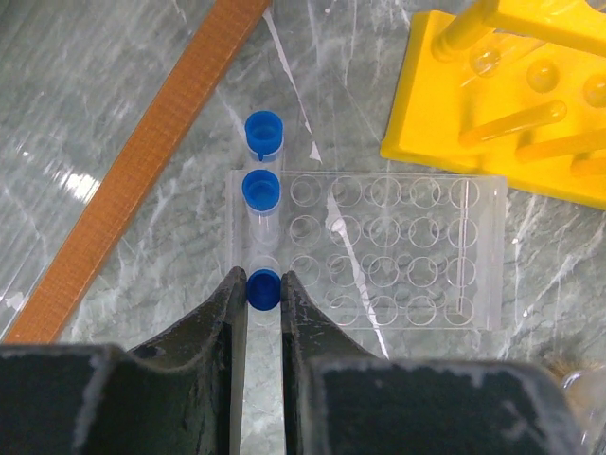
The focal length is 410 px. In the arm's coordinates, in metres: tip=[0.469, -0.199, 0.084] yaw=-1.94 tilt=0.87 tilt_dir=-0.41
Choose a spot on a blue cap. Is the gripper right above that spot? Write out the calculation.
Blue cap: at (263, 280)
Spot straight below the gripper: (267, 278)
Offset right in the picture ~ -0.002 m
Offset up in the picture ~ 0.002 m
Picture right, in the arm's axes = (cos(yaw), sin(yaw)) = (cos(-1.94), sin(-1.94)) = (-0.361, -0.933)
Picture up, in the arm's axes = (-sin(yaw), cos(yaw)) = (0.933, -0.361)
Move = offset right * picture right + offset up * picture up = -0.002 * (-0.361, -0.933) + 0.002 * (0.933, -0.361) = (0.003, 0.001) m
Target = tip + move = (0.469, -0.199) + (0.003, 0.001) = (0.472, -0.198) m
Length of the move = sqrt(0.003**2 + 0.001**2) = 0.003 m
Lined up (within 0.02 m)? 0.003 < 0.02, so yes
